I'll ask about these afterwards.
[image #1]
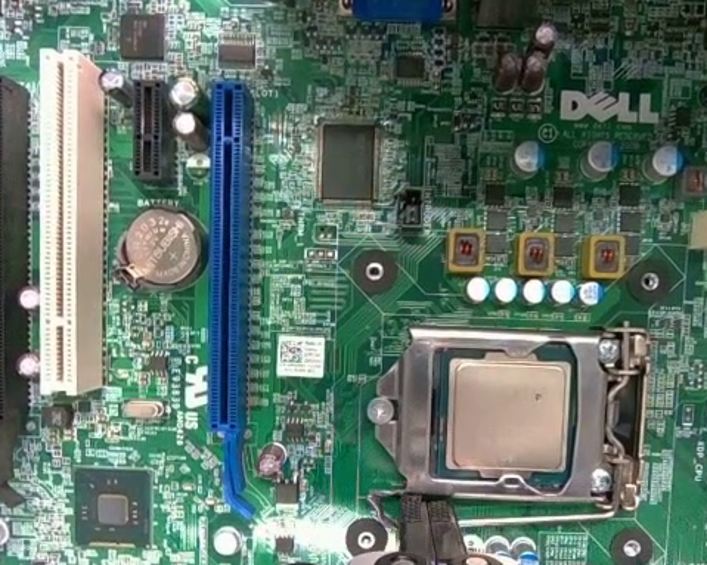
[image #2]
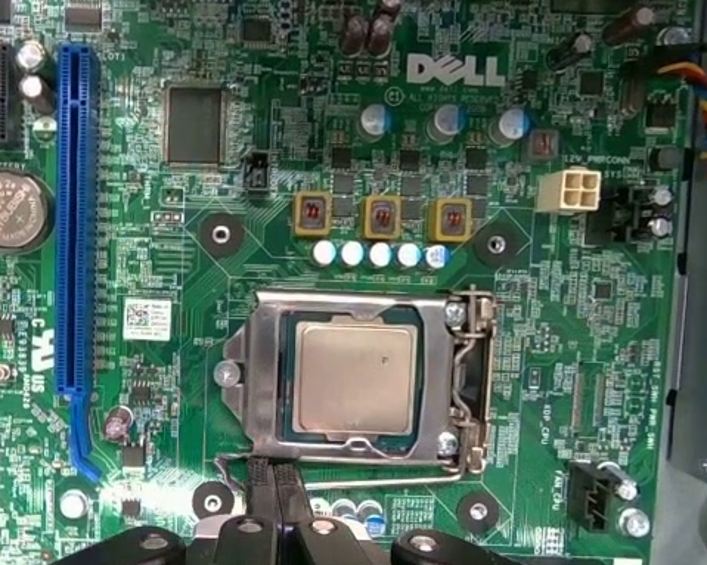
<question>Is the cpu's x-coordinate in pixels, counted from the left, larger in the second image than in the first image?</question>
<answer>No</answer>
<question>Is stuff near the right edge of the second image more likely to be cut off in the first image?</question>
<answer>Yes</answer>
